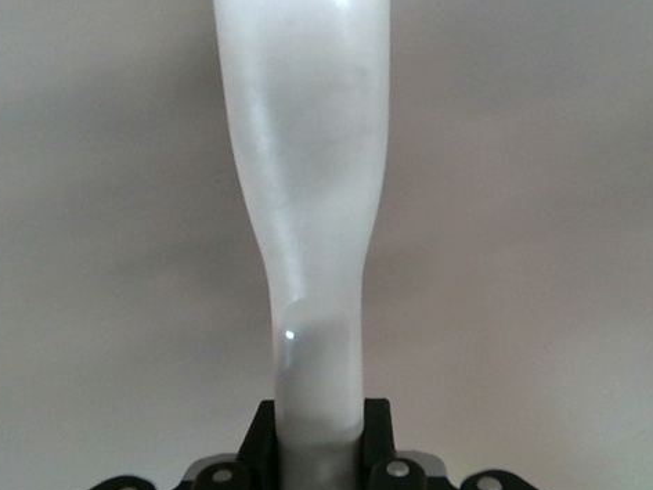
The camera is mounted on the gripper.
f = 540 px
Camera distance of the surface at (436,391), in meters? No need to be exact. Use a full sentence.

The distance between the lens and the surface at (436,391) is 0.32 m.

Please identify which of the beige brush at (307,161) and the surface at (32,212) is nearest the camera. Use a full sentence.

When the beige brush at (307,161) and the surface at (32,212) are compared by distance to the camera, the closer is the beige brush at (307,161).

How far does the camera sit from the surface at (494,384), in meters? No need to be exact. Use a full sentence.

Looking through the camera, the surface at (494,384) is about 0.31 m away.

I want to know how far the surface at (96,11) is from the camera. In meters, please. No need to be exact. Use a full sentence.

The distance between the lens and the surface at (96,11) is 0.22 m.

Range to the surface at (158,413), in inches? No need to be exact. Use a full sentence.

In this image, the depth of the surface at (158,413) is roughly 13 in.

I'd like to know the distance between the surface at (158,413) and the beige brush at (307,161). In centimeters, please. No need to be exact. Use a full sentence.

The 3D distance between the surface at (158,413) and the beige brush at (307,161) comes to 26 cm.

